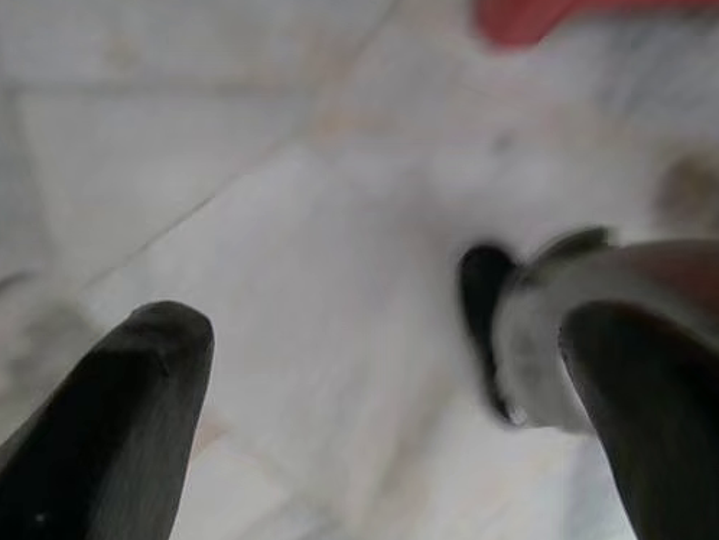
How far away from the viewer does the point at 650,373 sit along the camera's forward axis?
0.079 m

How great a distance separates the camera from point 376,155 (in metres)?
0.606

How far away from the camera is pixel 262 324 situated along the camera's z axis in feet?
2.083

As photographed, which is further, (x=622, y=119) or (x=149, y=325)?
(x=622, y=119)

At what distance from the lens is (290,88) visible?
0.602 meters

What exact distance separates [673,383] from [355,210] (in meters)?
0.547

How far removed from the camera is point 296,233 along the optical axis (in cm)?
62.0

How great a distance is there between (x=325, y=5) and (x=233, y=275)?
291mm

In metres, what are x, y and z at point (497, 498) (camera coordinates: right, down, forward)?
(0.154, 0.256, 0.644)

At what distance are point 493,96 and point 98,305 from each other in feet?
1.565

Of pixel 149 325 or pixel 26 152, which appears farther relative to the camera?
pixel 26 152

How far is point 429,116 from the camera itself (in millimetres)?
597

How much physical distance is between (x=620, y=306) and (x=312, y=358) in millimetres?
554

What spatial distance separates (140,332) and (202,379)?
0.019 metres

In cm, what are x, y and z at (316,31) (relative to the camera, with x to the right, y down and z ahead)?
(-4.3, -24.0, 59.3)

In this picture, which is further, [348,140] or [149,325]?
[348,140]

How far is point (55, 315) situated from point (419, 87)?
46.8 cm

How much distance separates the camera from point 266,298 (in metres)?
0.631

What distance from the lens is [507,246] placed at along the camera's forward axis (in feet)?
2.000

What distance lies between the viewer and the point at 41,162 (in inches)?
24.78

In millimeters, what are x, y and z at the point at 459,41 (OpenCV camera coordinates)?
(99, -227, 586)
